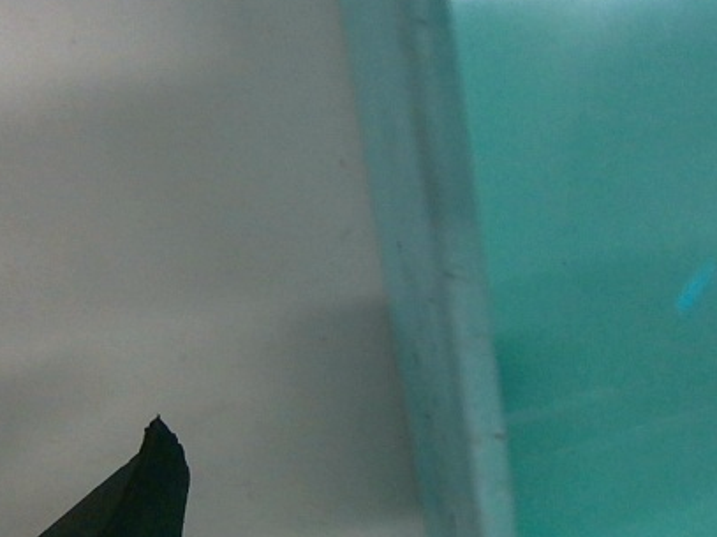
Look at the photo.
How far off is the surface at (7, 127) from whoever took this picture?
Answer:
144 mm
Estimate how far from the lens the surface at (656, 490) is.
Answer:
182 mm
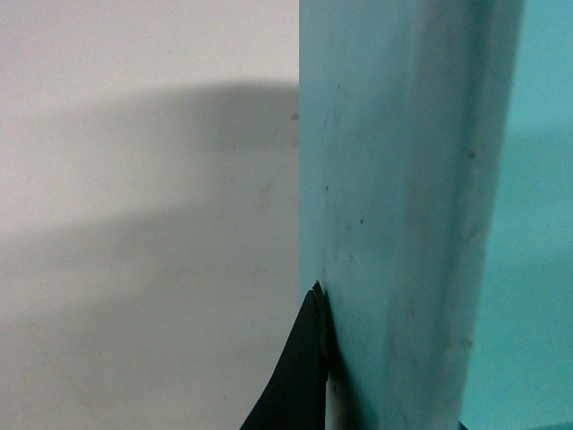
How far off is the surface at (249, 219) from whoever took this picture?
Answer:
249 mm
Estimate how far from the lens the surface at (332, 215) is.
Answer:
92 mm
